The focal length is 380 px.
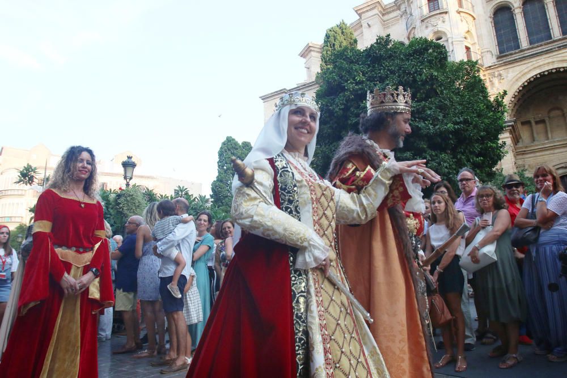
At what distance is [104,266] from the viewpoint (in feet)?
10.7

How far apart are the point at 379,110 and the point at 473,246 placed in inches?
89.6

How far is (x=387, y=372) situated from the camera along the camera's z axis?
2.02 m

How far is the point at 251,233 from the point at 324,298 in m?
0.49

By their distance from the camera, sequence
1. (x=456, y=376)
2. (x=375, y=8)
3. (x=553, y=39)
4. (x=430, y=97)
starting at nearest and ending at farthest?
(x=456, y=376) → (x=430, y=97) → (x=553, y=39) → (x=375, y=8)

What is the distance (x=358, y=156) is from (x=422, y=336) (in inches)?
48.6

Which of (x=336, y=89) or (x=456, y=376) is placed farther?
(x=336, y=89)

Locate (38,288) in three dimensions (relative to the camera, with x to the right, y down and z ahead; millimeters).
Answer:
(-1749, 709, 2744)

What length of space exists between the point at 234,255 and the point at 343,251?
966 mm

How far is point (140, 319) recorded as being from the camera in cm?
703

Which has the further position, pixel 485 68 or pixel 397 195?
pixel 485 68

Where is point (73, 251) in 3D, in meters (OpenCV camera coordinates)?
(-1.67, 0.50, 3.05)

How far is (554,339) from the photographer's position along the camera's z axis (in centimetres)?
397

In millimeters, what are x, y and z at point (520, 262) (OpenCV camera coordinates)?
(3019, 940, 4895)

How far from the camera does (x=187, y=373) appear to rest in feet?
6.31

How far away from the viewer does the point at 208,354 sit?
5.80 ft

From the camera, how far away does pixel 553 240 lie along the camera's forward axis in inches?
160

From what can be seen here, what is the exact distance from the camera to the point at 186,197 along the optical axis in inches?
513

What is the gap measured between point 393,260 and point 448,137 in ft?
42.9

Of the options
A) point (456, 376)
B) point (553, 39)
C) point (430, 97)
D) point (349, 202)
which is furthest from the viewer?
point (553, 39)

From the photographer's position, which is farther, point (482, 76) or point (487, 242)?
point (482, 76)

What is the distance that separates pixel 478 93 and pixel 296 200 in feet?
60.5

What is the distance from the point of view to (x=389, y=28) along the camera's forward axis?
3419cm
